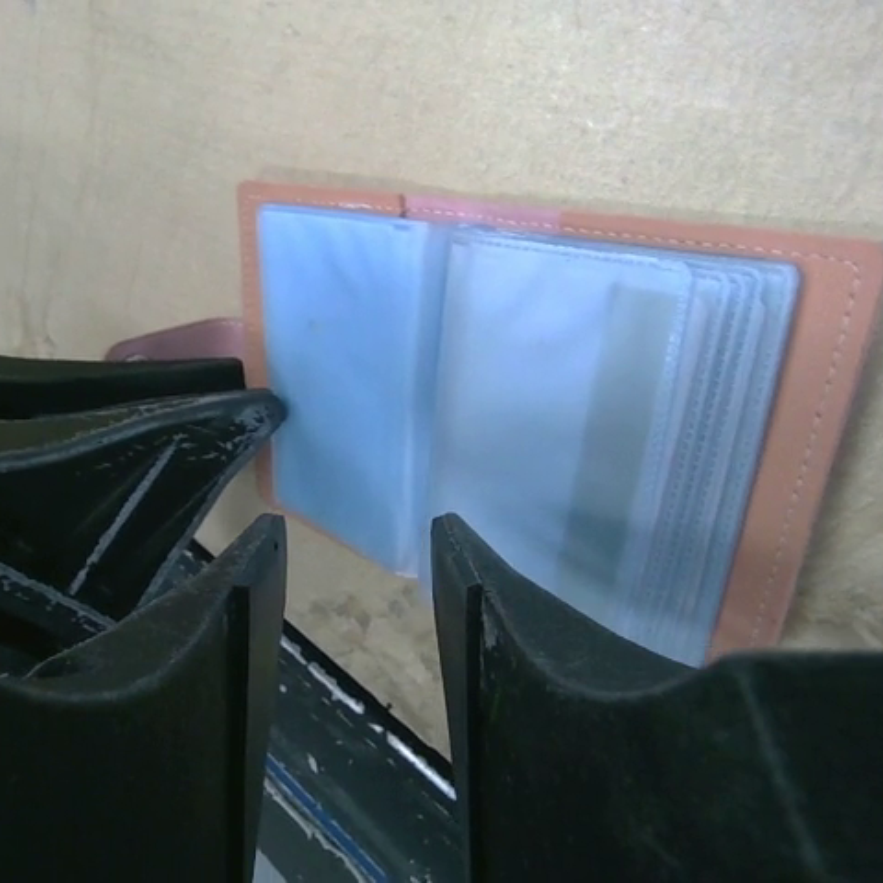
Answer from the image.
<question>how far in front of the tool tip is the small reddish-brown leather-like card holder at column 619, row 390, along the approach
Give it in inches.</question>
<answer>0.7</answer>
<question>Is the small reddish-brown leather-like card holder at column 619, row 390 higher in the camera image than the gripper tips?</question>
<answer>yes</answer>
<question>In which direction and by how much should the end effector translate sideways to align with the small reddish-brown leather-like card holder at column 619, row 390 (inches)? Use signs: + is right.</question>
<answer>2.0</answer>
